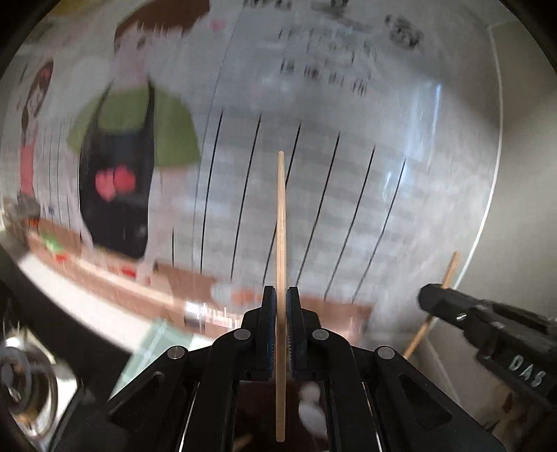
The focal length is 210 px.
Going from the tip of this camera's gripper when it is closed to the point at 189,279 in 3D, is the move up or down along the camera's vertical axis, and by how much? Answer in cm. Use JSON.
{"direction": "down", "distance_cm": 2.4}

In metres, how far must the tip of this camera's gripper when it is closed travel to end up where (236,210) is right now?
0.124

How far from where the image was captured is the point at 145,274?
0.867 feet

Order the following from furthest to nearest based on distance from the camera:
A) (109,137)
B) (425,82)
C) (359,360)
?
(109,137), (425,82), (359,360)

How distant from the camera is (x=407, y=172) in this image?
0.204m

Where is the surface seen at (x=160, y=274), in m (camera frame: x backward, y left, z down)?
(-0.263, 0.166, 0.056)

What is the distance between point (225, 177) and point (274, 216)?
68mm

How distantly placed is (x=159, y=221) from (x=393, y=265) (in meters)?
0.299

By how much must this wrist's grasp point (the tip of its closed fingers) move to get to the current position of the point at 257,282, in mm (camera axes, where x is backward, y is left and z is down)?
(-129, 27, 23)

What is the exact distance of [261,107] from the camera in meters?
0.188

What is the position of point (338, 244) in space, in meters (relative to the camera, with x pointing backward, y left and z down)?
(-0.238, -0.067, 0.011)

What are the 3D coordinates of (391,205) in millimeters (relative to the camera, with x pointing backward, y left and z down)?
(-219, -127, -34)

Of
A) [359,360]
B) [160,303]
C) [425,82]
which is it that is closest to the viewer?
[359,360]

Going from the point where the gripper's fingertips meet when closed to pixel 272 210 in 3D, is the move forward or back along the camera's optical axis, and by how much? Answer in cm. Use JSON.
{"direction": "forward", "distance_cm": 9.6}

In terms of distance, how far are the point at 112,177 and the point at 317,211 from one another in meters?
0.269

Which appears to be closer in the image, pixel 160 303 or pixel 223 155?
pixel 223 155

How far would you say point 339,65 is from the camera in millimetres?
166

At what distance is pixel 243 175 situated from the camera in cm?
21.4

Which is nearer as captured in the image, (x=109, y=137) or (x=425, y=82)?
(x=425, y=82)

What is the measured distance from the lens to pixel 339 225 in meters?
0.230

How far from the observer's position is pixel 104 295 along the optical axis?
27.2 cm

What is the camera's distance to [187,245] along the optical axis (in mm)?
245

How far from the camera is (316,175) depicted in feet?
0.694

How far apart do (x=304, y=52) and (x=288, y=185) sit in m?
0.151

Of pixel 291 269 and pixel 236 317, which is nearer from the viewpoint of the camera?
pixel 291 269

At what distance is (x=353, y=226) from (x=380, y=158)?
82 millimetres

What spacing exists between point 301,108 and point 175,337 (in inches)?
13.10
